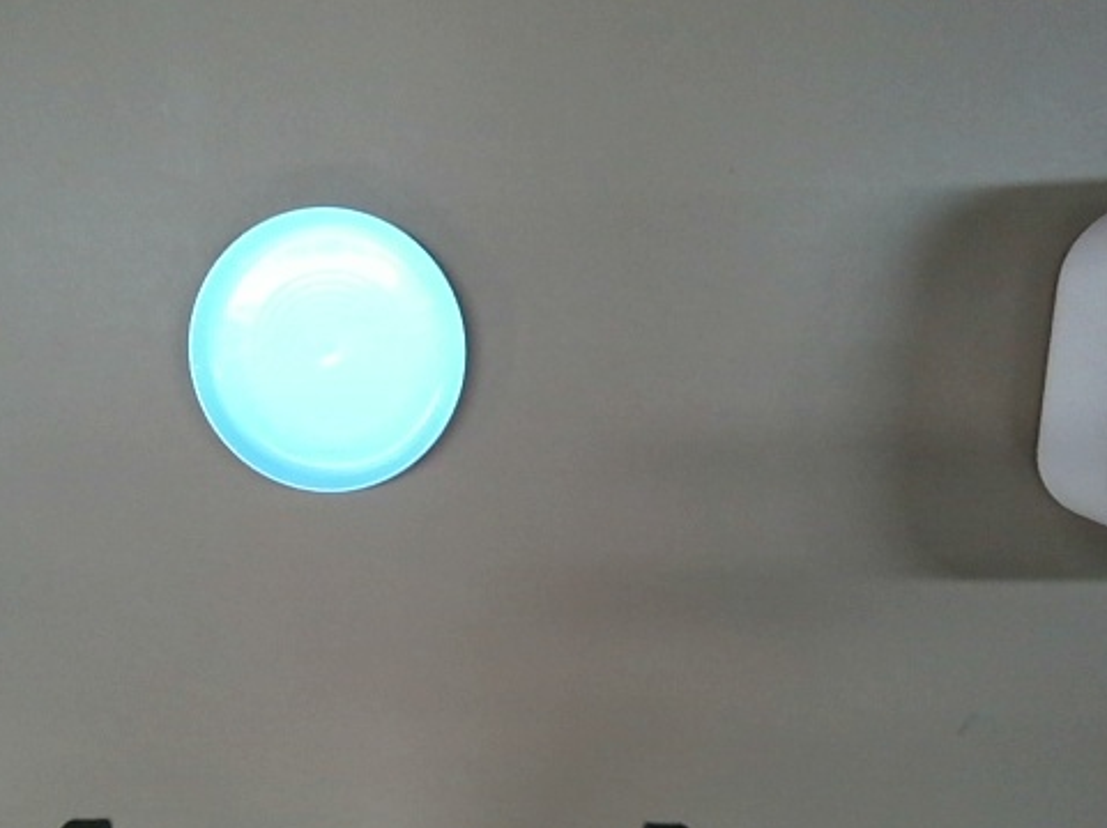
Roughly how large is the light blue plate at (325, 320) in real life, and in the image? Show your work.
True span ≈ 18.5 cm
Opposite edges: (326, 208), (326, 491)
Span in the image = 491 - 208 = 283 px
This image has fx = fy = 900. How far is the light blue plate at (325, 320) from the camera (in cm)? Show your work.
Depth = focal length × true span / span in the image = 900 × 18.5 / 283 = 58.8 cm
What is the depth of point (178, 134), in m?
0.583
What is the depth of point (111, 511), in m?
0.643
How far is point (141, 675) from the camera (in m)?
0.670
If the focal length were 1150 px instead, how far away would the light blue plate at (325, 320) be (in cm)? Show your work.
Depth = focal length × true span / span in the image = 1150 × 18.5 / 283 = 75.2 cm
